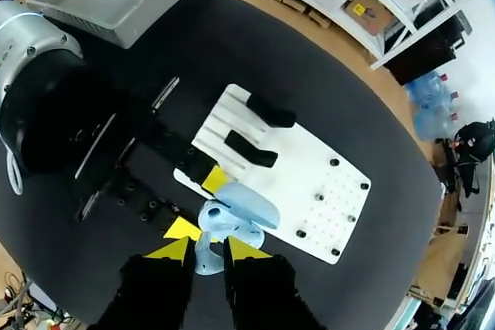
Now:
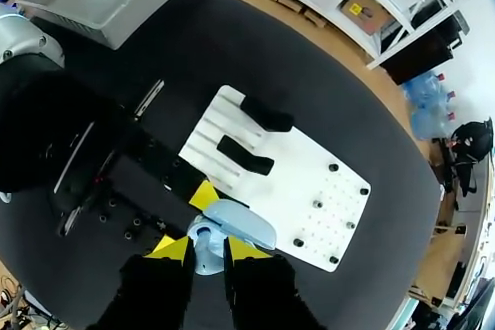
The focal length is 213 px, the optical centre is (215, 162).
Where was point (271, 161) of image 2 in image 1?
[275, 154]
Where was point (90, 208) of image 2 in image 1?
[109, 192]
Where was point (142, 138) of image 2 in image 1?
[160, 128]
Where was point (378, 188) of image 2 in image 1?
[378, 184]
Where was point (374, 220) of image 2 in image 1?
[374, 216]
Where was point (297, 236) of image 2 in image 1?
[299, 227]
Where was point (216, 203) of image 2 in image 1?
[227, 185]
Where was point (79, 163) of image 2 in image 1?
[101, 149]
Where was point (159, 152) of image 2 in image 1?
[175, 141]
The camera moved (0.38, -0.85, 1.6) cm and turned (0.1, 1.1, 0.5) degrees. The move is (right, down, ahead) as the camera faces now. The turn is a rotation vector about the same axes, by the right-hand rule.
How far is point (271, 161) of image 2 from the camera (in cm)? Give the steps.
Match in image 1: (275, 154)
Lens distortion: small
With the camera's turn undone = (275, 154) rotated by (-0.1, -1.1, -0.5) degrees = (271, 154)
Parallax in y = 154 - 161 = -7 px, too small to triangulate
Depth by eye ≈ 23.4 cm
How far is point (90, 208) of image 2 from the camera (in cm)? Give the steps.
Match in image 1: (109, 192)
Lens distortion: too large to triangulate
Depth by eye ≈ 12.2 cm
